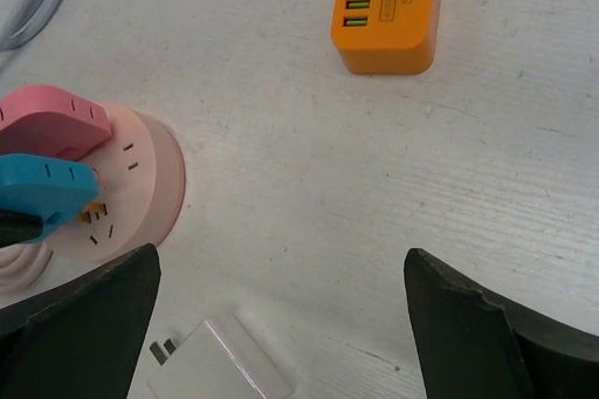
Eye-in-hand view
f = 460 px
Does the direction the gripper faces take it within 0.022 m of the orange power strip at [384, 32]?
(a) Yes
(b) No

(b)

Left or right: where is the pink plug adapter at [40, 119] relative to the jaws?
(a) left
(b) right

(a)

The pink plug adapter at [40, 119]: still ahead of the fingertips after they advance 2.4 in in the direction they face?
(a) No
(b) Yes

(b)

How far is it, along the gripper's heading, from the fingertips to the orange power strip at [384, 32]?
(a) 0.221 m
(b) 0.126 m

(b)

